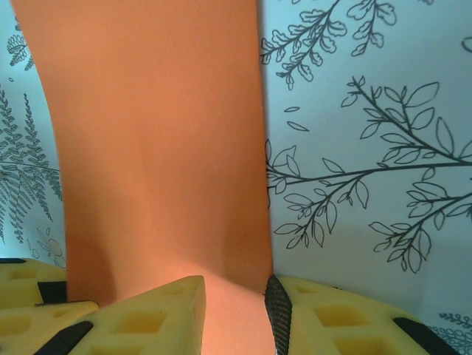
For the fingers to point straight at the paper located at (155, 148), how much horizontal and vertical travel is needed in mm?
29 mm left, 39 mm up
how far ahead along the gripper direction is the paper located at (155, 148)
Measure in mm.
23 mm
